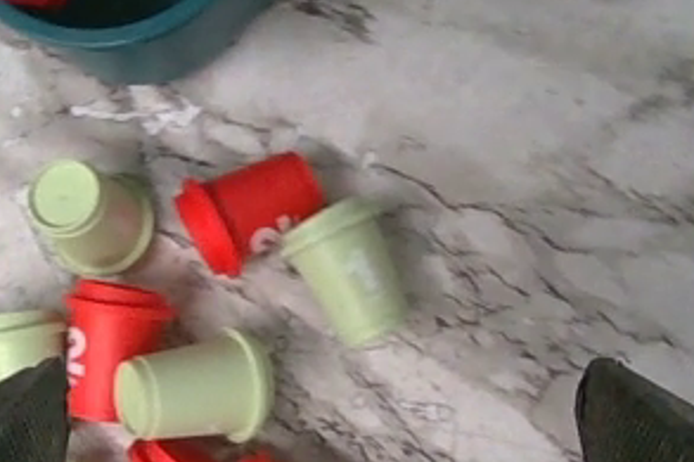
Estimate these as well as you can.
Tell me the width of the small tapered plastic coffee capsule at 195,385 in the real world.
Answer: 2.8 cm
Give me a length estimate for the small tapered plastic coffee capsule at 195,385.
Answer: About 4.8 cm, I think.
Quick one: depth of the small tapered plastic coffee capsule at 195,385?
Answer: The camera is 28.2 cm from the small tapered plastic coffee capsule at 195,385.
